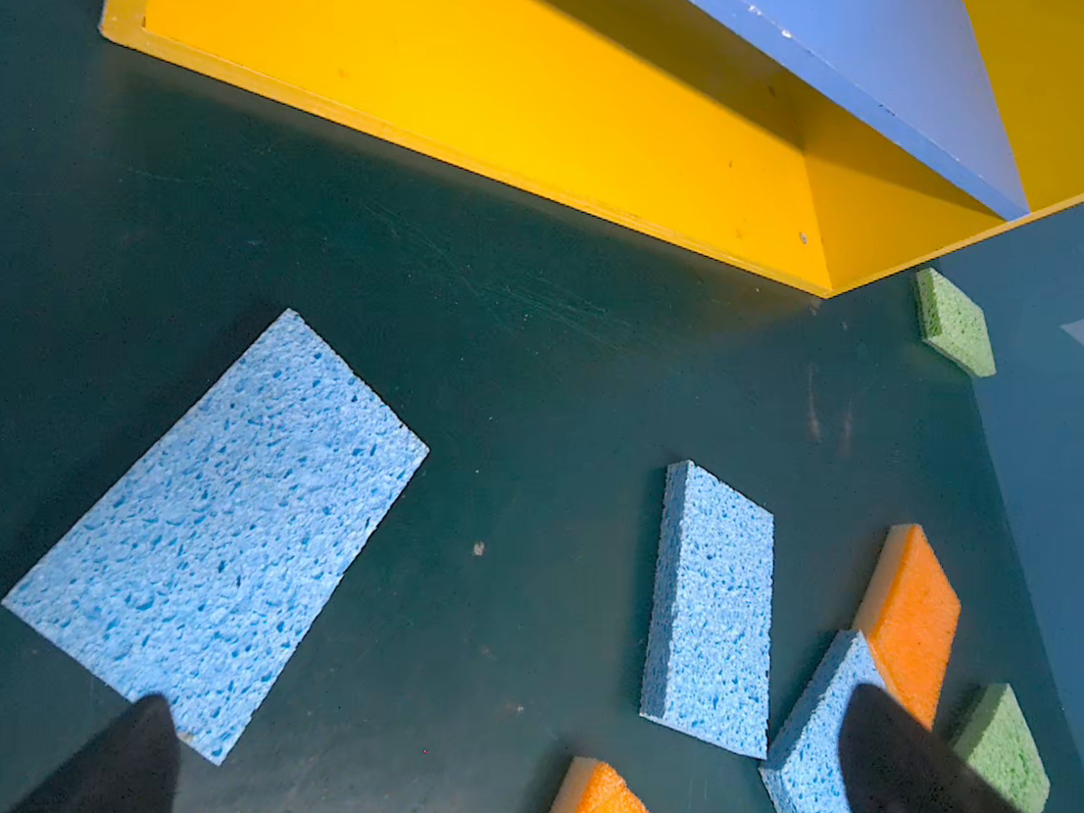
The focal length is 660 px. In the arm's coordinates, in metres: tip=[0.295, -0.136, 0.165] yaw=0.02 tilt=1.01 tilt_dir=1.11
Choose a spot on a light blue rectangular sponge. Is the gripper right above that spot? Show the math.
Light blue rectangular sponge: at (217, 534)
Spot straight below the gripper: (225, 670)
Offset right in the image ≈ -0.008 m
Offset up in the image ≈ 0.036 m
Image right, in the arm's axes = (cos(yaw), sin(yaw)) = (cos(0.02), sin(0.02)) = (1.000, 0.020)
Image up, in the arm's axes = (-sin(yaw), cos(yaw)) = (-0.020, 1.000)
Move = offset right · image right + offset up · image up = -0.008 · (1.000, 0.020) + 0.036 · (-0.020, 1.000) = (-0.009, 0.036) m
Goal = tip + move = (0.295, -0.136) + (-0.009, 0.036) = (0.286, -0.100) m
Length of the move = √((-0.009)² + 0.036²) = 0.037 m
Lined up (within 0.02 m)? 0.037 ≥ 0.02, so no
